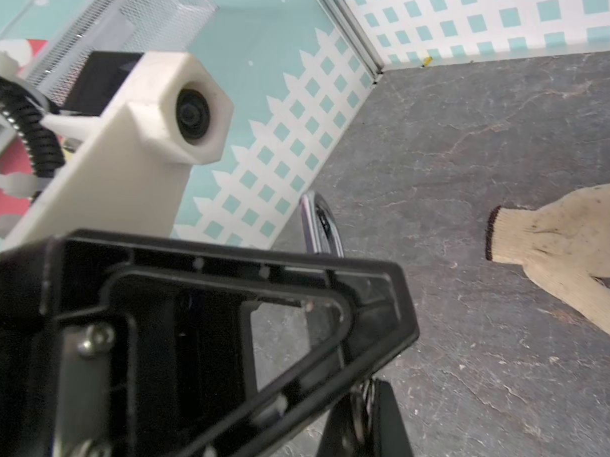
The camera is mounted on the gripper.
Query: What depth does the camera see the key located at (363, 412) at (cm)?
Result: ~8 centimeters.
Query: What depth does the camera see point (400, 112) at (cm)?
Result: ~62 centimeters.
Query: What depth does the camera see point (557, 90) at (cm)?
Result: ~40 centimeters.
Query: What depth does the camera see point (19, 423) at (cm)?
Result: ~8 centimeters.
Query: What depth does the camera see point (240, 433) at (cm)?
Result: ~7 centimeters.
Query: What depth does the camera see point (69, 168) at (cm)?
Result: ~12 centimeters.
